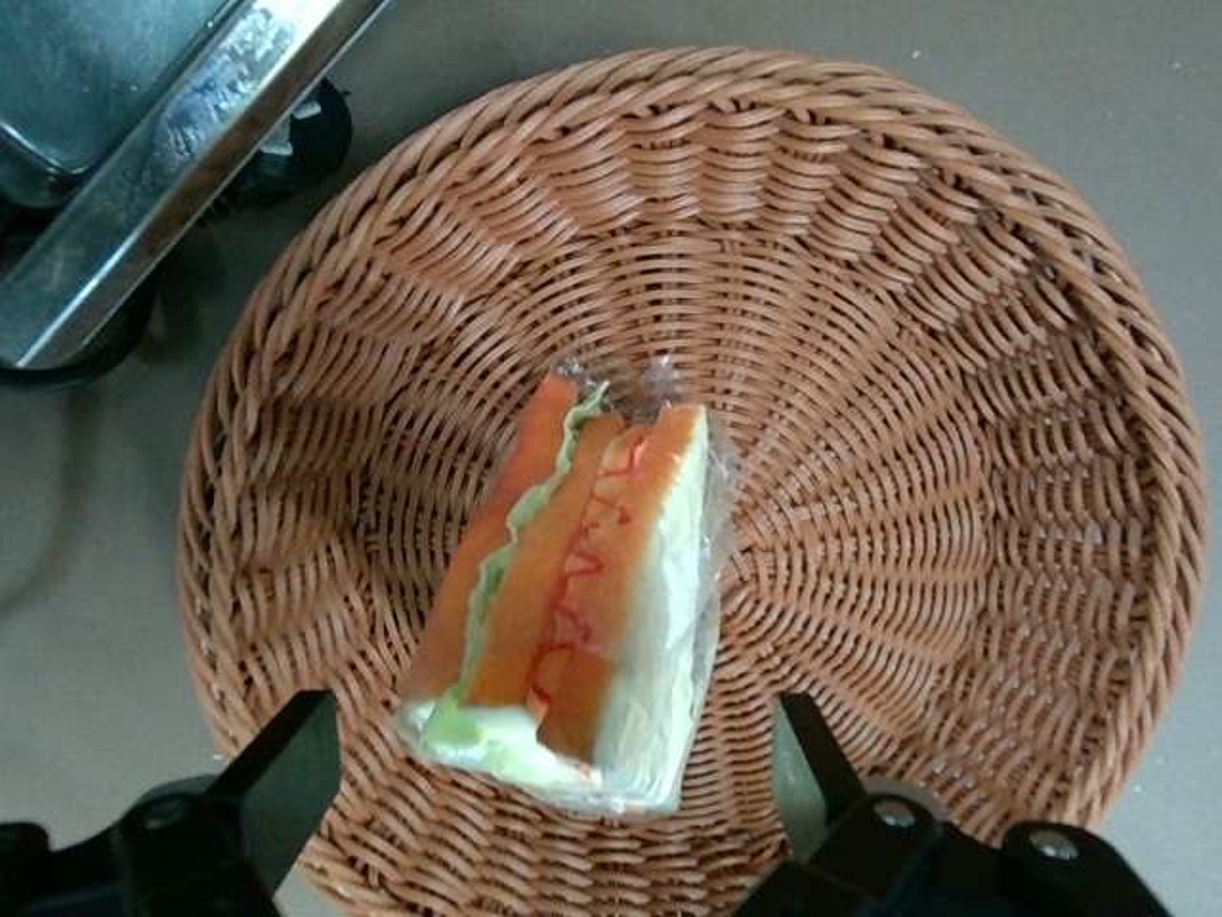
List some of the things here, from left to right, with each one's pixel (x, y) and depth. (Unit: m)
1. wrapped sandwich: [564, 656]; 0.140 m
2. brown wicker basket: [970, 512]; 0.250 m

